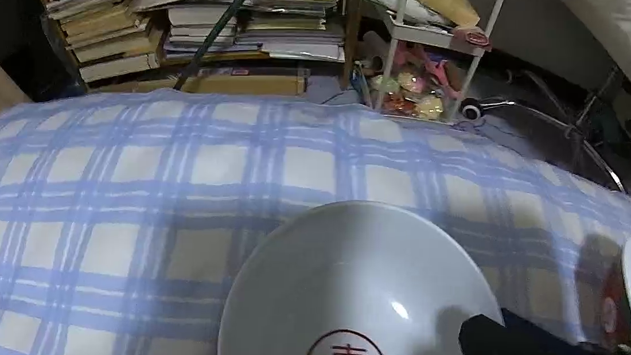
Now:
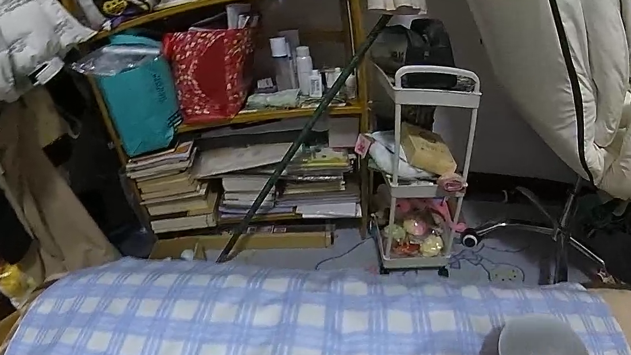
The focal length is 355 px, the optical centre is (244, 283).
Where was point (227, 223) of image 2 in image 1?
[174, 65]
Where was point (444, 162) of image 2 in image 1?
[465, 11]
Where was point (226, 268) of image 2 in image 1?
[154, 95]
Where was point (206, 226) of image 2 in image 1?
[147, 68]
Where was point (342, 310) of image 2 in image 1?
[363, 165]
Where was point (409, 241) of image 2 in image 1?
[403, 97]
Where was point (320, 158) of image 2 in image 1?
out of view
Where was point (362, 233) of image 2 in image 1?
[342, 84]
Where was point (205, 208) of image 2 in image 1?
[146, 47]
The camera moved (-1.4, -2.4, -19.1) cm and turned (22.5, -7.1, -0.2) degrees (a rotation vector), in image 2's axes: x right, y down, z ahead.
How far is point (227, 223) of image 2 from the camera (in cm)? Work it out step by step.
Match in image 1: (174, 65)
Lens distortion: too large to triangulate
Depth by eye ~ 107.5 cm
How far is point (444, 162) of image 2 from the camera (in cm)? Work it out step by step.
Match in image 1: (465, 11)
Lens distortion: too large to triangulate
Depth by eye ~ 67.2 cm
